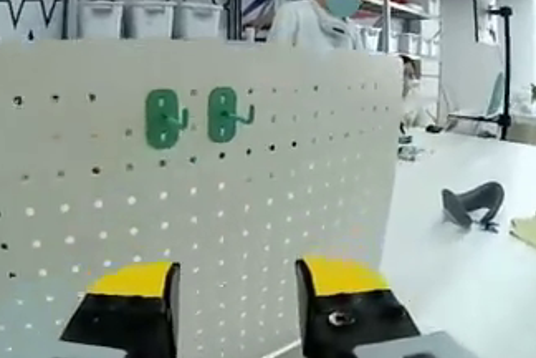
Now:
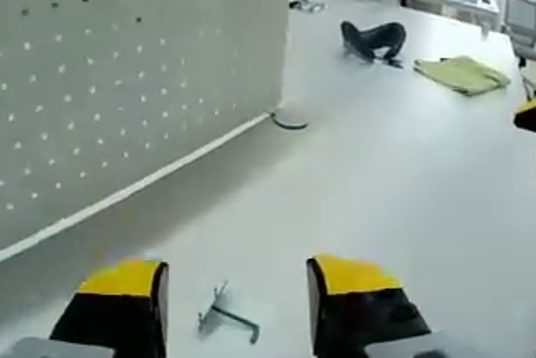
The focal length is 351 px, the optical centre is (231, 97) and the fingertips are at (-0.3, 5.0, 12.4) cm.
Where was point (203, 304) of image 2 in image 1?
out of view
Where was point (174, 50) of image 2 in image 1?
[277, 253]
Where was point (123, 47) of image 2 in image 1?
[229, 255]
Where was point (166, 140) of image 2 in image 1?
[260, 326]
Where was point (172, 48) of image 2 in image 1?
[275, 252]
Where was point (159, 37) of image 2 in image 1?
[264, 244]
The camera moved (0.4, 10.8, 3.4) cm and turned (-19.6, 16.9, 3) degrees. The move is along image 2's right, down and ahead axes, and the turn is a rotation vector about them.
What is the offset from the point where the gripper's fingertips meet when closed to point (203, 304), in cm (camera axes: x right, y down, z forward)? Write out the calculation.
Same point in image 1: out of view, so can't triangulate
Depth by eye ≈ 23.4 cm
Right of the camera ≈ -2.2 cm
Down from the camera ≈ 15.8 cm
From the fingertips = (right, down, depth) - fingertips = (-2.2, 15.8, 23.4) - (-0.3, 5.0, 12.4) = (-1.9, 10.8, 11.0) cm
Is that point where the fingertips would close? no
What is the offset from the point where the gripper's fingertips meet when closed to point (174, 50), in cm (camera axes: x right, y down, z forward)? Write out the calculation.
Same point in image 1: (277, 253)
Lens distortion: too large to triangulate
Depth by eye ≈ 34.1 cm
Right of the camera ≈ -5.7 cm
Down from the camera ≈ -4.6 cm
From the fingertips = (right, down, depth) - fingertips = (-5.7, -4.6, 34.1) - (-0.3, 5.0, 12.4) = (-5.4, -9.6, 21.7) cm
Is that point where the fingertips would close? no
